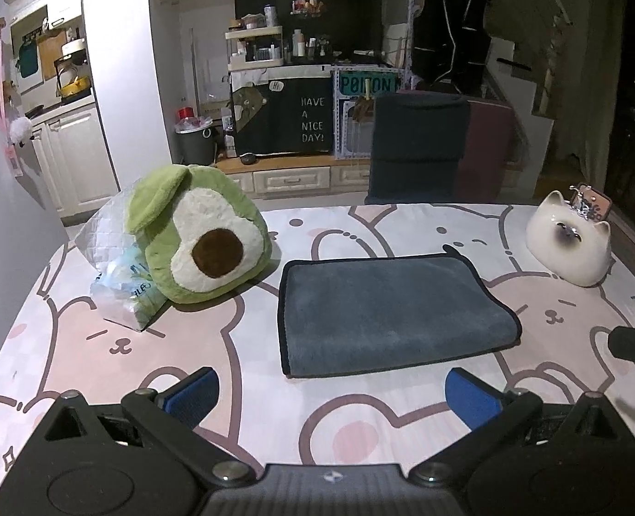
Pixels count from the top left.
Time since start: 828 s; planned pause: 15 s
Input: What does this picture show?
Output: It shows a robot gripper facing a table in a home, with a grey towel, an avocado plush and a white cat-shaped object on a cartoon-print cover.
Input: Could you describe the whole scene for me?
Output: A table with a cartoon animal print cover holds a flat dark grey towel, a green avocado plush next to a plastic-wrapped package, and a white cat-shaped object. Two black gripper arms with blue pads reach in from the bottom edge. Behind the table are a dark chair, shelves with various items, and a kitchen area with white cabinets.
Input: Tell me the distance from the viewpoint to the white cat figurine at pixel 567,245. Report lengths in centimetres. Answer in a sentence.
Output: From the viewpoint of this photo, the white cat figurine at pixel 567,245 is 45.5 cm away.
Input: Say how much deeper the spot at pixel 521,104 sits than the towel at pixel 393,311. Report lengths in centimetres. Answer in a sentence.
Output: The depth gap between the towel at pixel 393,311 and the farther spot at pixel 521,104 is 142.3 cm.
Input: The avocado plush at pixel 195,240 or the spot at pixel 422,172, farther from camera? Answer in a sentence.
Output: Of the avocado plush at pixel 195,240 and the spot at pixel 422,172, the one farther from the camera is the spot at pixel 422,172.
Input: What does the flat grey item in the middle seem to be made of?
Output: Soft fabric, perhaps microfiber
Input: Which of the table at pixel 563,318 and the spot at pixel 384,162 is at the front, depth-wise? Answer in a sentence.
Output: Between the table at pixel 563,318 and the spot at pixel 384,162, the one that comes first in depth is the table at pixel 563,318.
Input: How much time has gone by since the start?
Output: 828 s
